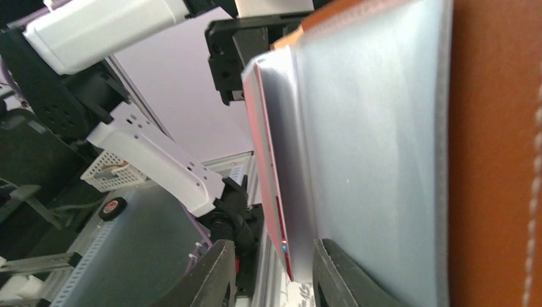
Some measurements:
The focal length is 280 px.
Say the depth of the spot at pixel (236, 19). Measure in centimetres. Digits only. 18.6
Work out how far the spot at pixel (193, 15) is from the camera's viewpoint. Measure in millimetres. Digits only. 245
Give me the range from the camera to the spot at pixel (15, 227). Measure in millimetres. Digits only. 2060
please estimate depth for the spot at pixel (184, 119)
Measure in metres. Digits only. 0.746
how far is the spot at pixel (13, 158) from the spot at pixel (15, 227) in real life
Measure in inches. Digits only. 29.3
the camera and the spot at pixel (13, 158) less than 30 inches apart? No.
